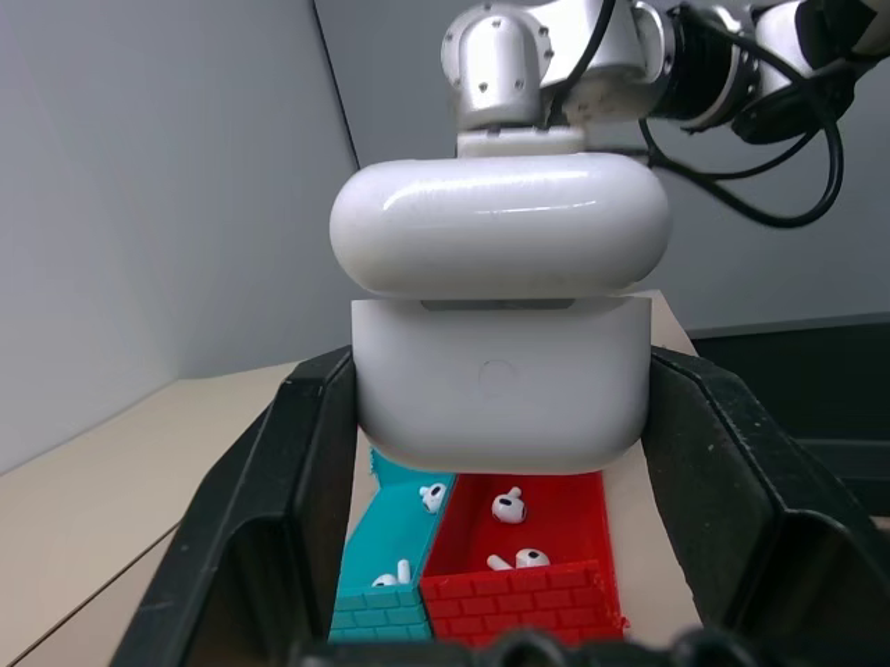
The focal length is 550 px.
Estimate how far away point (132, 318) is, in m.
0.825
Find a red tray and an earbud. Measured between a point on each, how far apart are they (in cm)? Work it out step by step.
Red tray: pixel (566, 598), depth ≈ 19.5 cm
Earbud: pixel (508, 507), depth ≈ 28.4 cm
Offset in the image plane ≈ 1.2 cm
Depth offset = 28.4 - 19.5 = 8.9 cm
Total distance = √(offset in the image plane² + depth offset²) = √(1.2² + 8.9²) = 9.0 cm
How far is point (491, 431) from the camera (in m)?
0.088
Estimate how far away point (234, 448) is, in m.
0.068
